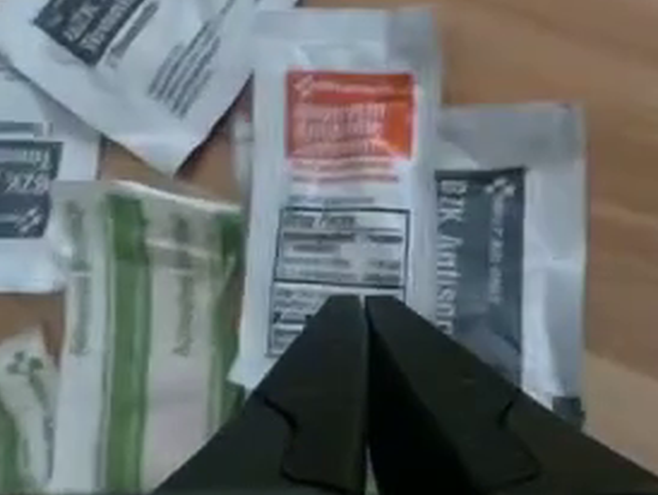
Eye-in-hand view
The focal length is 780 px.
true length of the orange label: 2.1 cm
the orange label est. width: 1.4 cm
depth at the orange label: 12.7 cm
